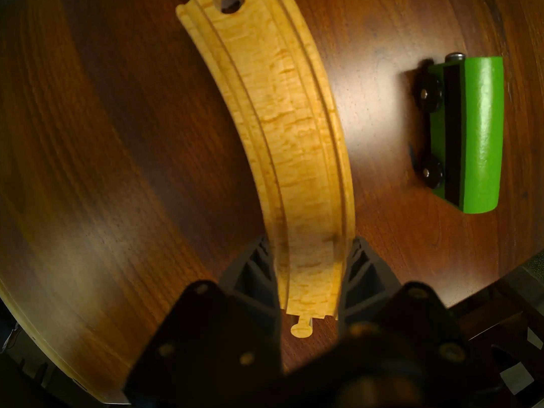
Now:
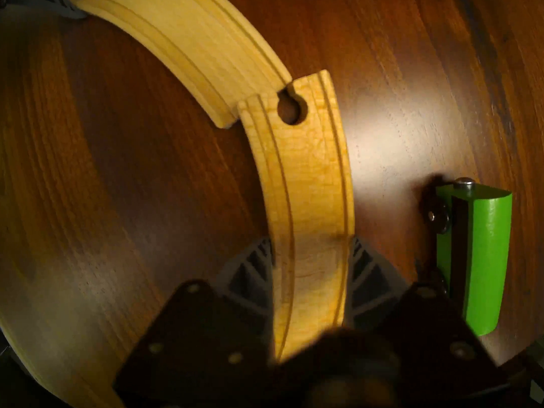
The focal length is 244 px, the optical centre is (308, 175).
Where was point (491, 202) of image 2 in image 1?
[483, 61]
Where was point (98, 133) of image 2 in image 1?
[86, 35]
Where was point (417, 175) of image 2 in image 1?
[409, 57]
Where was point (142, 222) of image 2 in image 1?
[130, 118]
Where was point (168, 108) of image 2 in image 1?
out of view
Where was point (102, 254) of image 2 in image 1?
[92, 161]
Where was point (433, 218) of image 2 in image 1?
[425, 96]
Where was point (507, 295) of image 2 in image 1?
[504, 195]
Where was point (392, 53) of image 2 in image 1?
out of view
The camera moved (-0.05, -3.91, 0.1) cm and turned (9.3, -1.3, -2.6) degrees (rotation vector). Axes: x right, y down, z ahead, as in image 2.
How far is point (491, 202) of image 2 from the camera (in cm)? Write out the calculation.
In image 1: (483, 61)
Lens distortion: too large to triangulate
Estimated depth: about 9.3 cm
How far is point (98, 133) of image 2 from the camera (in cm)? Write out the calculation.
In image 1: (86, 35)
Lens distortion: too large to triangulate
Estimated depth: about 11.4 cm
